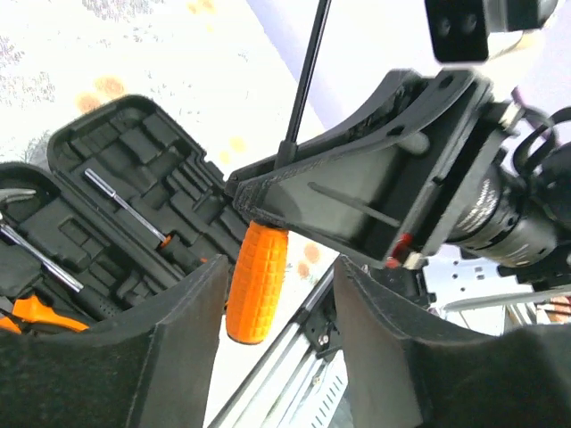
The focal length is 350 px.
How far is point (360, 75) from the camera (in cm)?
67.6
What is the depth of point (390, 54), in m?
0.637
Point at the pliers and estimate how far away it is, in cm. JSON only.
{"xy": [19, 309], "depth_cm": 25.8}
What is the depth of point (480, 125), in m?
0.164
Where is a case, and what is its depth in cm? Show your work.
Position in the image: (128, 140)
Endpoints: (41, 250), (211, 163)
Span in pixels = √((211 − 41)² + (250 − 163)²) = 191 px
Physical span ≈ 20.5 cm
Distance from the camera = focal length × physical span ÷ span in pixels = 350 × 20.5 ÷ 191 = 37.6 cm
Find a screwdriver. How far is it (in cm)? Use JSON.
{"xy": [171, 249], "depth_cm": 35.7}
